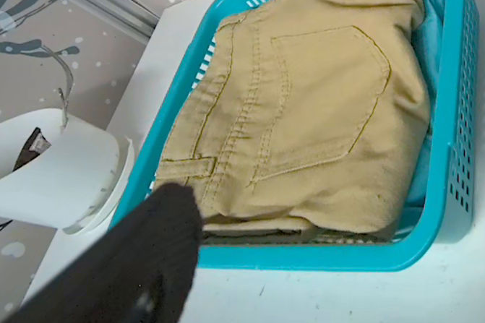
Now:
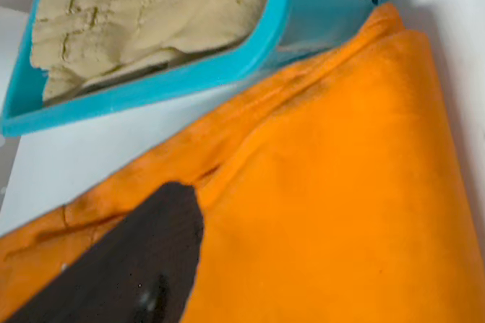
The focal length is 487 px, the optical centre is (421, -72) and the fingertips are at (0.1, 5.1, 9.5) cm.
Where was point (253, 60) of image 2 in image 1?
[408, 260]
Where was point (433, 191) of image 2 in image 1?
out of view
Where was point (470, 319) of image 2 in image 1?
out of view
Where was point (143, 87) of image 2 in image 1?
[288, 254]
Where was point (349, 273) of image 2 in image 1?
out of view
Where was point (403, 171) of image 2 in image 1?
out of view
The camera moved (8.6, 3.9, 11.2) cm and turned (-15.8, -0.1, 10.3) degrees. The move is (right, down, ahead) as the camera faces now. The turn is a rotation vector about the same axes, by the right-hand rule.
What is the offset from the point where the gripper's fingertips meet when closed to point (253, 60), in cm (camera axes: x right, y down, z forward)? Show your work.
Same point in image 1: (408, 260)
Lens distortion: small
Without the rotation = (408, 260) rotated by (15.8, 0.1, -10.3) degrees = (451, 89)
Parallax in x = 451 - 253 = 198 px
Pixels from centre = 451 - 421 = 30 px
Depth = (focal length * move right - pixels from centre * move ahead) / parallax = (487 * 8.6 - 30 * 11.2) / 198 = (4188.2 - 336) / 198 = 3852.2 / 198 = 19.5 cm
Right of the camera: about -6.7 cm
Down from the camera: about 4.9 cm
Offset = (right, down, depth) - fingertips = (-6.7, 4.9, 19.5) - (0.1, 5.1, 9.5) = (-6.8, -0.2, 10.0) cm
If I closed now, would that point be between the fingertips? no
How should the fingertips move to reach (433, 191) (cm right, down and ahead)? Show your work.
Same point in image 1: out of view, so can't triangulate
Estimated depth: about 21.9 cm
Right of the camera: about 0.5 cm
Down from the camera: about 11.1 cm
Offset = (right, down, depth) - fingertips = (0.5, 11.1, 21.9) - (0.1, 5.1, 9.5) = (0.4, 6.0, 12.4) cm
If I closed now, would that point be between the fingertips? no
